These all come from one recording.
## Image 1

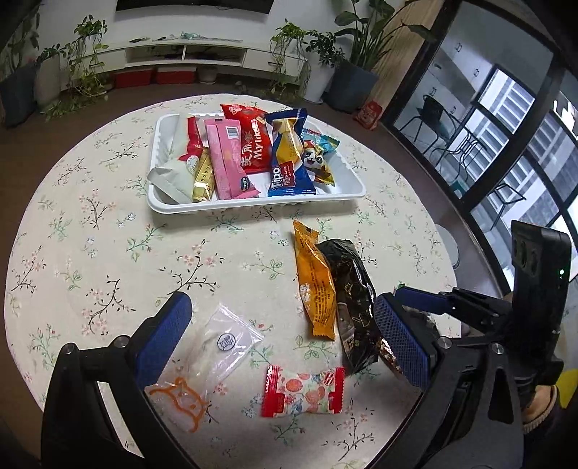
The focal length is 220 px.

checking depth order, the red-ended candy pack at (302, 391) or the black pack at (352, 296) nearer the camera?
I'd say the red-ended candy pack.
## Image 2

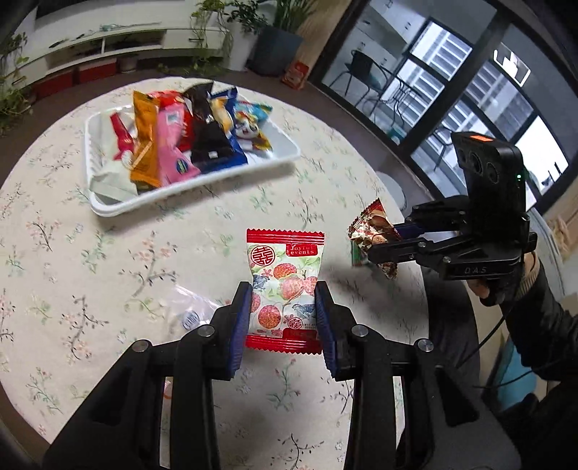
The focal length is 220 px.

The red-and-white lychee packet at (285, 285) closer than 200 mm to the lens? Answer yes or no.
yes
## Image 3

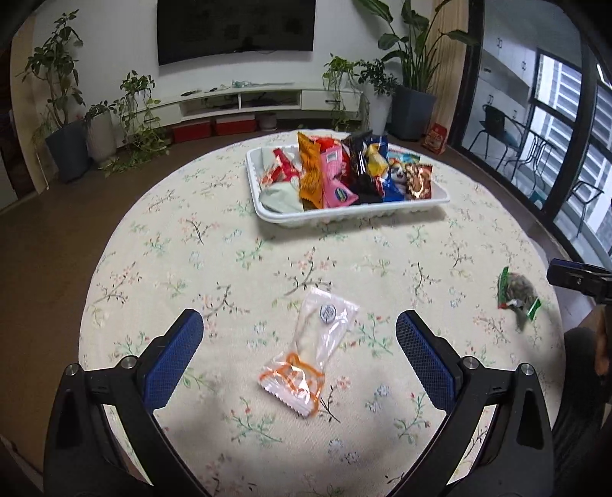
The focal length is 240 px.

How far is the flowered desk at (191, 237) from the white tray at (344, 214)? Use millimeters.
Just about 176 mm.
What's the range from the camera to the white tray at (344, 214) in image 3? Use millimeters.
Its depth is about 267 mm.
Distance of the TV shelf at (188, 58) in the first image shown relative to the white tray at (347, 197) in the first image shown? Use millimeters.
Around 1845 mm.
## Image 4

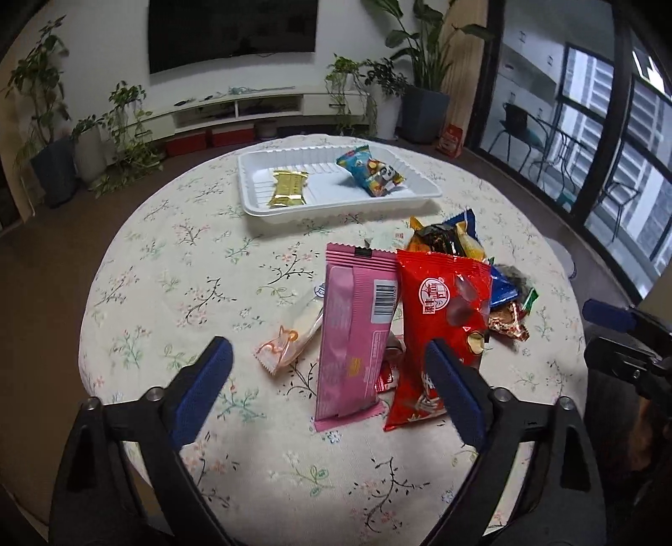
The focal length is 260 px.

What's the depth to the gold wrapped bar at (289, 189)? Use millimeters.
I'd estimate 328 mm.
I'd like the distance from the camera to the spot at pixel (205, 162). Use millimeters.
437 mm or so.
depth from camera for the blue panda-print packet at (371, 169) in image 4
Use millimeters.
Somewhere near 352 mm.
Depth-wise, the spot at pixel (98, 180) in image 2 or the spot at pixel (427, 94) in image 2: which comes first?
The spot at pixel (98, 180) in image 2 is closer.
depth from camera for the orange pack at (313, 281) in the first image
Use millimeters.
Depth: 230 mm.
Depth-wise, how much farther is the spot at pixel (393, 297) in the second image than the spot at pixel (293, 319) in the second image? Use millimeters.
About 165 mm further away.
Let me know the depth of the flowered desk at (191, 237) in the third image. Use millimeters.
I'd say 248 mm.
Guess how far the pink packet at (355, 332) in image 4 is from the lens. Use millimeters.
I'd say 133 mm.
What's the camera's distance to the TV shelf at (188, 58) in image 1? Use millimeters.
Depth: 1267 mm.
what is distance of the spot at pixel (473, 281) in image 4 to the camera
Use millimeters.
138 mm or so.
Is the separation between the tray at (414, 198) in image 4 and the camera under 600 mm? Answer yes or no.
yes
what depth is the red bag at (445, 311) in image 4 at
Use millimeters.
I'd say 126 mm.
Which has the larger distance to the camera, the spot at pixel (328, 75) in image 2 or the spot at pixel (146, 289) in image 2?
Looks like the spot at pixel (328, 75) in image 2.
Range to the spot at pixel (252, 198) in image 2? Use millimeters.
Around 276 mm.
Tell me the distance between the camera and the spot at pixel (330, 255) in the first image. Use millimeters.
That's 249 mm.
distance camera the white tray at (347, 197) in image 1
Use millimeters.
About 315 mm.
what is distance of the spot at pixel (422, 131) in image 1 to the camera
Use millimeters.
Roughly 2030 mm from the viewpoint.
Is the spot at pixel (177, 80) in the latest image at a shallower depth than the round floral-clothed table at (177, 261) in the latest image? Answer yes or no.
no
